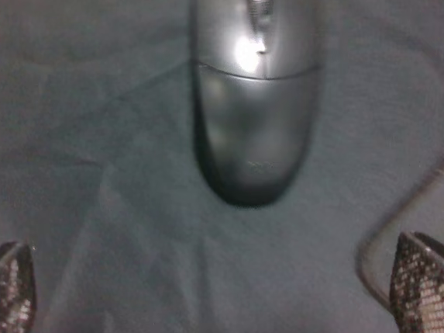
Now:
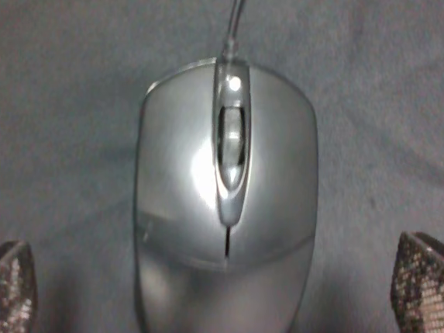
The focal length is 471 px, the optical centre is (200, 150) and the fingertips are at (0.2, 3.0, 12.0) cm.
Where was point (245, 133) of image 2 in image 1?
out of view
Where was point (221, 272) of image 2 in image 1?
[260, 84]
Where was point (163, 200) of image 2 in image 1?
[218, 40]
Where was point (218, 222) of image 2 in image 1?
[256, 52]
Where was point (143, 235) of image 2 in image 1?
[203, 65]
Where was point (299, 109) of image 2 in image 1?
out of view
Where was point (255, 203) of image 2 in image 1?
[283, 38]
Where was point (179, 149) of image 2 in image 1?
[222, 7]
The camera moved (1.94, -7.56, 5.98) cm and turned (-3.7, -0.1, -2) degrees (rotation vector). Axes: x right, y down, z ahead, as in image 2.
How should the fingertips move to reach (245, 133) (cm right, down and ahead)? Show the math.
In image 1: out of view, so can't triangulate
Depth ≈ 14.2 cm
Right of the camera = (x − centre x) × depth / focal length = (245 − 200) × 14.2 / 471 = 1.4 cm
Down from the camera = (y − centre y) × depth / focal length = (133 − 150) × 14.2 / 471 = -0.5 cm
From the fingertips = (right, down, depth) − fingertips = (1.4, -0.5, 14.2) − (0.2, 3.0, 12.0) = (1.2, -3.5, 2.2) cm
Would closing now pinch that exact spot? no
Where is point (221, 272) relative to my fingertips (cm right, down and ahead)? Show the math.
In image 1: (260, 84)
Lens distortion: small
Corrected for the turn = (260, 84) rotated by (3.7, 0.1, 2) degrees = (264, 55)
Disparity in y = 55 − 272 = -217 px
Pixels from centre = 55 − 150 = -95 px
Depth = (focal length × move down − pixels from centre × move ahead) / disparity = (471 × (-7.56) − (-95) × 5.98) / (-217) = (-3560.76 − (-568.1)) / (-217) = -2992.66 / (-217) = 13.8 cm
Right of the camera = (x − centre x) × depth / focal length = (221 − 200) × 13.8 / 471 = 0.6 cm
Down from the camera = (y − centre y) × depth / focal length = (272 − 150) × 13.8 / 471 = 3.6 cm
From the fingertips = (right, down, depth) − fingertips = (0.6, 3.6, 13.8) − (0.2, 3.0, 12.0) = (0.4, 0.6, 1.8) cm
Would closing now pinch that exact spot? maybe
